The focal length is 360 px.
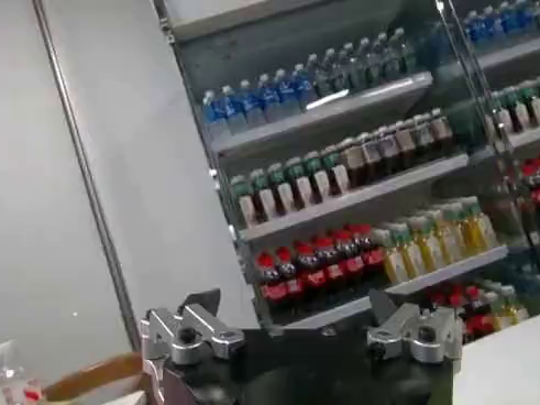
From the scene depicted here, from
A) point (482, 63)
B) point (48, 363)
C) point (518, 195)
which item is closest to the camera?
point (518, 195)

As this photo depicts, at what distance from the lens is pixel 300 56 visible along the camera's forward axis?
151.8cm

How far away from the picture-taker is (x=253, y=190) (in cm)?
130.4

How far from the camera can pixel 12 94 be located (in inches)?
72.76

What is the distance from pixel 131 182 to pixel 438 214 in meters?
1.404

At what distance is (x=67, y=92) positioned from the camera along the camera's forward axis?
6.055 ft

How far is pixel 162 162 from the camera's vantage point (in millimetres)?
1828

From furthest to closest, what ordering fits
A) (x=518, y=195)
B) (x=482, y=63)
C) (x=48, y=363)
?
1. (x=48, y=363)
2. (x=482, y=63)
3. (x=518, y=195)

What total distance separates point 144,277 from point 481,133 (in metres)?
1.572

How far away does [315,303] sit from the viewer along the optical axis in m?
1.279

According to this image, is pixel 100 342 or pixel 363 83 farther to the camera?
pixel 100 342

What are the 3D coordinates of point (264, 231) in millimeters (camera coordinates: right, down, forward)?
(-19, 103, 1275)

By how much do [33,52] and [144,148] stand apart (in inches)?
30.70

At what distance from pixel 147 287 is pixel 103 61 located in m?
1.181

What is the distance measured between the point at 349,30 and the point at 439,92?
0.440 metres

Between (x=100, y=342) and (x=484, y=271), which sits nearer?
(x=484, y=271)

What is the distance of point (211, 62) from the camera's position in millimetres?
1424

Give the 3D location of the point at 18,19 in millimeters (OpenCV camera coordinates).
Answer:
(-1312, -953, 1903)

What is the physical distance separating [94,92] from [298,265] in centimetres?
139.4

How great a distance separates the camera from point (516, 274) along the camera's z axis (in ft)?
4.260

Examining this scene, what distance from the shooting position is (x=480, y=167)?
131.1 cm

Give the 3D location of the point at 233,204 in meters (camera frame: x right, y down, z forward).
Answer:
(-0.130, 0.007, 1.311)

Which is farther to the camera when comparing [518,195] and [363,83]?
[363,83]
